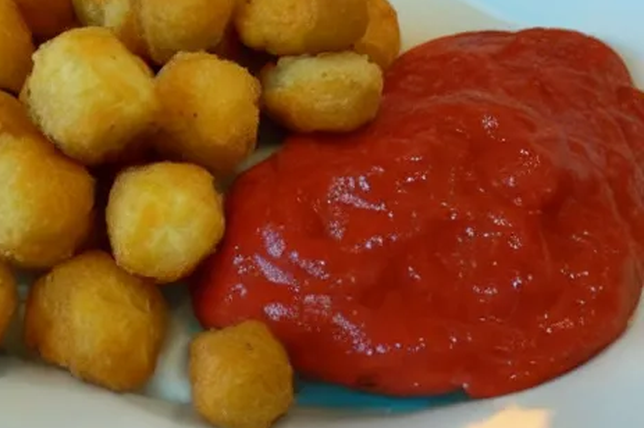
(1) distance camera the point at (370,370)
Solution: It's roughly 361 mm from the lens.
(2) What's the depth to the fried tater tot at (96,321)?
Solution: That's 355 mm.
(3) Do you think the point at (609,39) or the point at (487,363) is closer to the camera?
Solution: The point at (487,363) is nearer.
(4) Camera-to-point at (273,163) range?
Solution: 393 mm or so.
(5) How far does the point at (370,370) sit from the fried tater tot at (96,321)?
Solution: My estimate is 63 mm.
